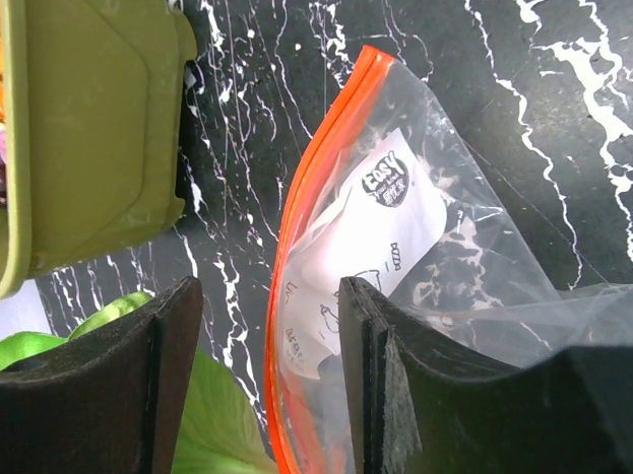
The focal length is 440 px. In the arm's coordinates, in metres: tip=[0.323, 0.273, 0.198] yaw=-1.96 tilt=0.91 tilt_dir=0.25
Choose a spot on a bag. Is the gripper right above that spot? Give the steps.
Bag: at (443, 270)
Spot straight below the gripper: (438, 219)
Gap right in the picture: about 0.005 m
Gap up in the picture: about -0.034 m
Picture right, in the arm's axes = (cos(yaw), sin(yaw)) = (cos(-1.96), sin(-1.96)) = (-0.379, -0.925)
Picture up, in the arm's axes = (-sin(yaw), cos(yaw)) = (0.925, -0.379)
Move = gap right * picture right + gap up * picture up = 0.005 * (-0.379, -0.925) + (-0.034) * (0.925, -0.379) = (-0.033, 0.008) m
Goal = tip + move = (0.323, 0.273) + (-0.033, 0.008) = (0.290, 0.281) m
Distance to move = sqrt((-0.033)^2 + 0.008^2) = 0.034 m
Lined up (within 0.02 m)? 0.034 >= 0.02, so no
